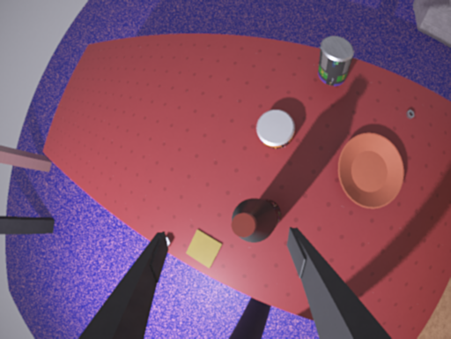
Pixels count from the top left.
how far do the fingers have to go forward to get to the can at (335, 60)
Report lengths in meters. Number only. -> 0.28
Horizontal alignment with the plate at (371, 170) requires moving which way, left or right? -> right
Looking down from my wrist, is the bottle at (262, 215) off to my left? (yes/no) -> No
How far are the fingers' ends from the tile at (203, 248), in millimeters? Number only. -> 379
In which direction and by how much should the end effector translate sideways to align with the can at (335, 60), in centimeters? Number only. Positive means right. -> 22
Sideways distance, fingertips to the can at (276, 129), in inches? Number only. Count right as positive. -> 4
